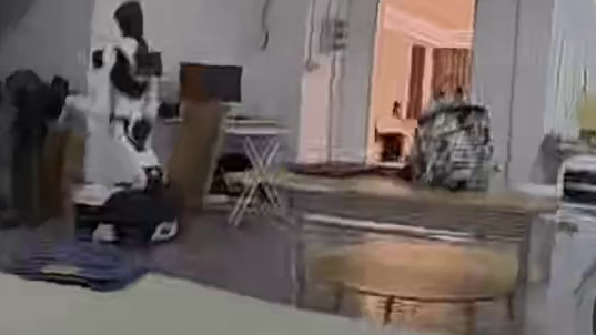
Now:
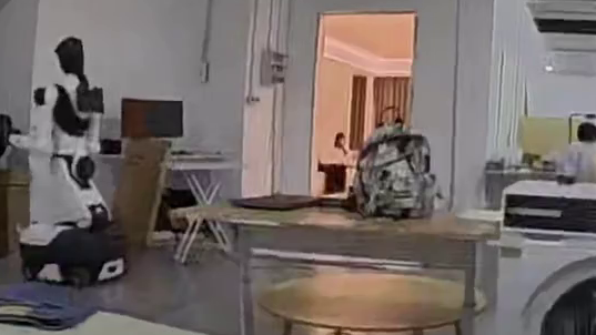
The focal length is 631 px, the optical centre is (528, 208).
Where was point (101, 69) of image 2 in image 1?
[160, 33]
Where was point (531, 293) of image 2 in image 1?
[585, 269]
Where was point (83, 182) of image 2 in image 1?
[139, 144]
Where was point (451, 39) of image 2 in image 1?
[512, 12]
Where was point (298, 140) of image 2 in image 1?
[356, 108]
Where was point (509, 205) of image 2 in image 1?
[567, 180]
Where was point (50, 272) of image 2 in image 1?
[104, 232]
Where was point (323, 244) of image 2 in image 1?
[378, 212]
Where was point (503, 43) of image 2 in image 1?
[564, 18]
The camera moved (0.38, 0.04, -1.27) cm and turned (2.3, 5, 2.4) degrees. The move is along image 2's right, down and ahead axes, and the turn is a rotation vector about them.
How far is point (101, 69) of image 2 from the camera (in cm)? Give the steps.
Match in image 1: (160, 33)
Lens distortion: too large to triangulate
Depth by eye ~ 476.0 cm
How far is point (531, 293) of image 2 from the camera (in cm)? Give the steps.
Match in image 1: (585, 269)
Lens distortion: small
Corrected for the turn = (585, 269) rotated by (-2.3, -5, -2.4) degrees = (533, 293)
Disparity in x = 533 - 531 = 2 px, too small to triangulate
Depth by eye ~ 159.3 cm
